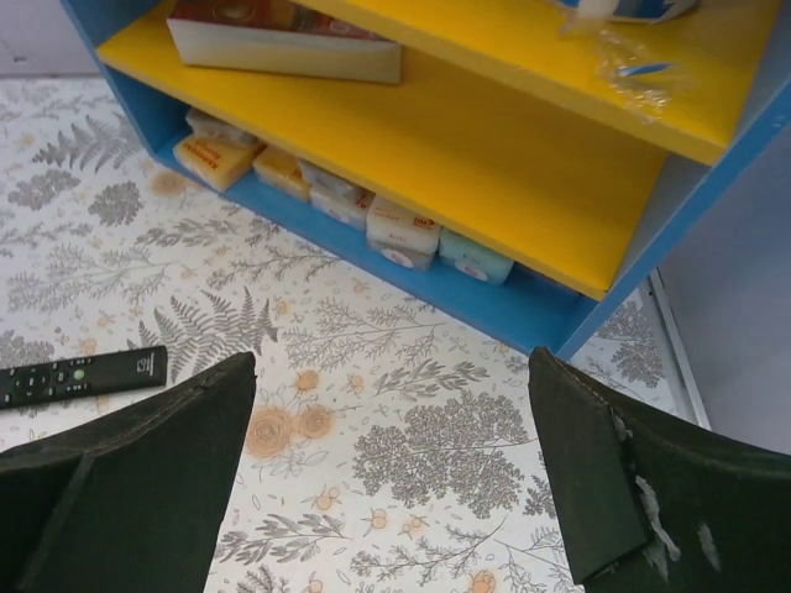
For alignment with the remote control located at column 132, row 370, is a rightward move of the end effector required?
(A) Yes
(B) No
B
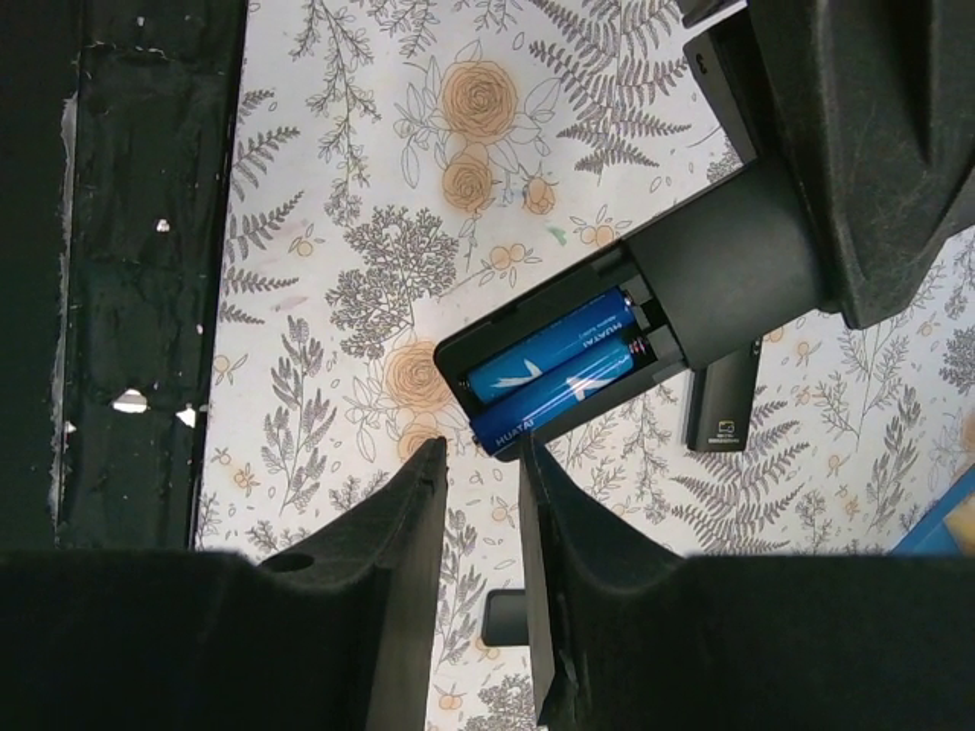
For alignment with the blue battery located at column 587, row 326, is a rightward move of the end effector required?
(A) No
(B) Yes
B
